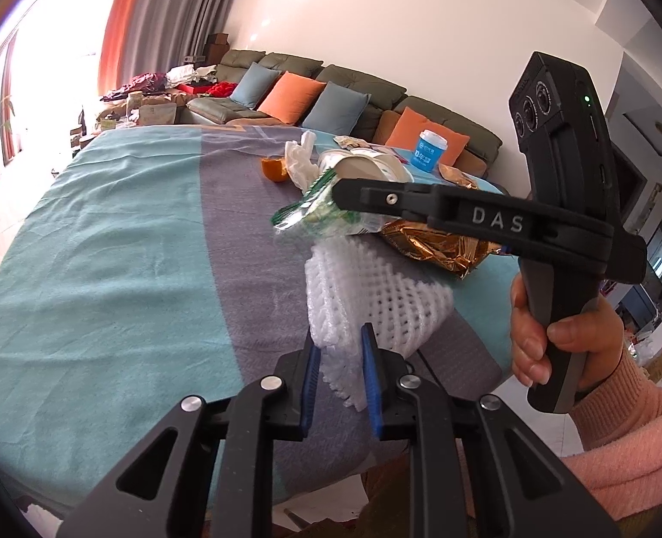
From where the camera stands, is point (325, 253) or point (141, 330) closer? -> point (141, 330)
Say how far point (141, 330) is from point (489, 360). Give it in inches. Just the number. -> 9
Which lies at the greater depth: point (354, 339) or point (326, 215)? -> point (326, 215)
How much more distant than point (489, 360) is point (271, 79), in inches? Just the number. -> 59
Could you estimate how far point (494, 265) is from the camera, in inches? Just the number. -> 11
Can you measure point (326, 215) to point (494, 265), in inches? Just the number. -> 9
